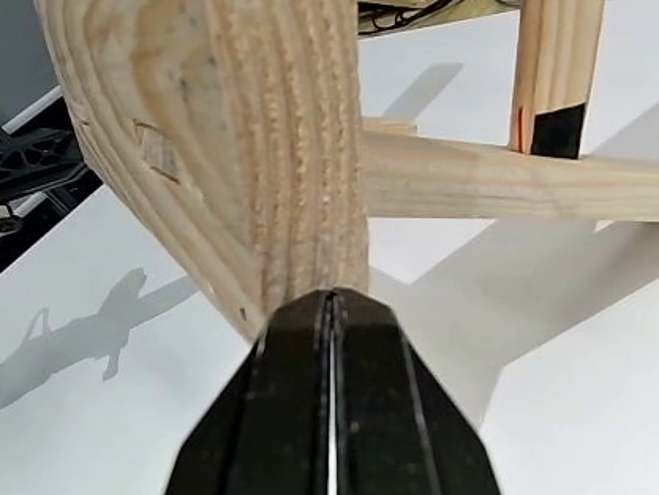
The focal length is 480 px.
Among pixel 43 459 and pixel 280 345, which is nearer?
pixel 280 345

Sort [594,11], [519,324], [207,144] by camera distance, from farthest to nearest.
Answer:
[519,324] → [594,11] → [207,144]

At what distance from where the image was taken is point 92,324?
43.0 centimetres

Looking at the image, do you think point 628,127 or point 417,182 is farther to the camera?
point 628,127

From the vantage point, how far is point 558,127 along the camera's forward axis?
181 millimetres

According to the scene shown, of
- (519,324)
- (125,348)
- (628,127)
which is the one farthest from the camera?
(125,348)

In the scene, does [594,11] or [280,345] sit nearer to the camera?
[280,345]

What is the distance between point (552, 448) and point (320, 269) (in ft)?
0.459

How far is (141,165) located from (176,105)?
0.123ft

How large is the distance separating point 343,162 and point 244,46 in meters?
0.030

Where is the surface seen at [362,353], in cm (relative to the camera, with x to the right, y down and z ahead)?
(0.5, 1.6, 7.2)

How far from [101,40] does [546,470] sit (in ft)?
0.683

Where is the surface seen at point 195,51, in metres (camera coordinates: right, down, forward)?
(-0.026, -0.038, 0.095)

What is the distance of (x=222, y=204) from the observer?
0.107 meters

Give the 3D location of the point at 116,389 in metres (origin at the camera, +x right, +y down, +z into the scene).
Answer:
(-0.157, 0.105, 0.348)

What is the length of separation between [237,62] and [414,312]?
0.200m

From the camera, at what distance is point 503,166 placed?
0.539 feet

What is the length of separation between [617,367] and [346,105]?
0.169 metres

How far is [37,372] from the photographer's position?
416 mm

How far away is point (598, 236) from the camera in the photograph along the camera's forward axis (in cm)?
24.6

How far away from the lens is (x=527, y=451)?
0.623ft

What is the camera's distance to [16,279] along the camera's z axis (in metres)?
0.591

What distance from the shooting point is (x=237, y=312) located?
12.0cm
